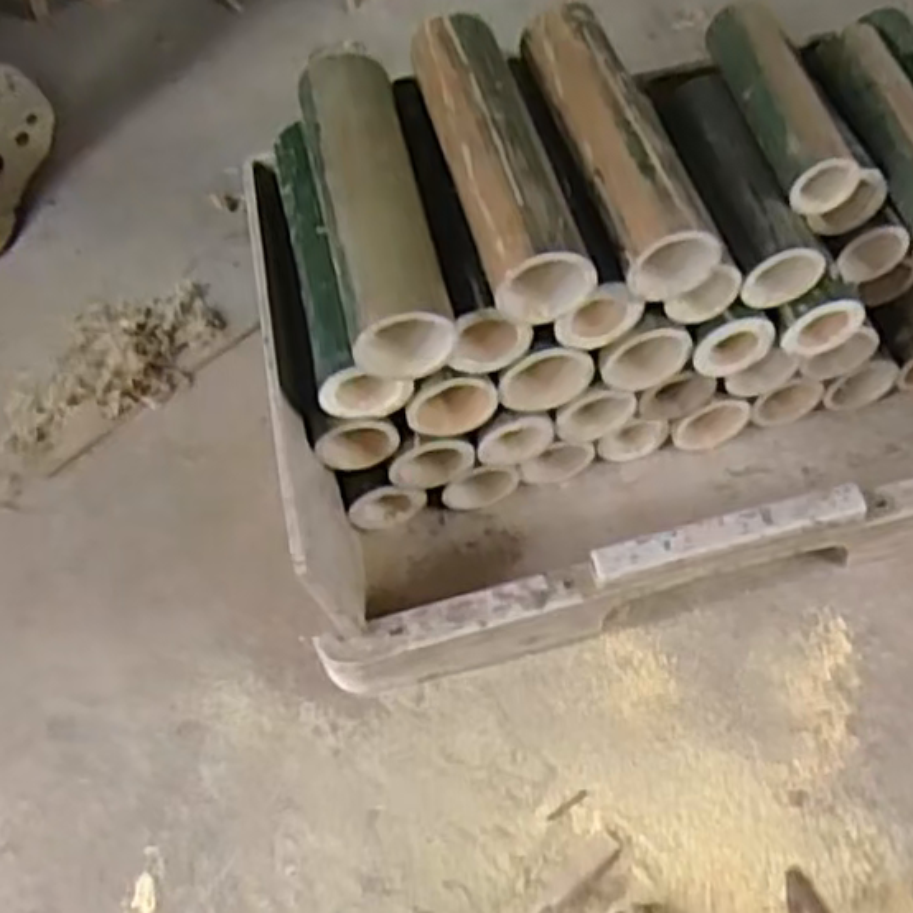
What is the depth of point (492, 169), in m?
0.694
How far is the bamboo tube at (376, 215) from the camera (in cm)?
71.5
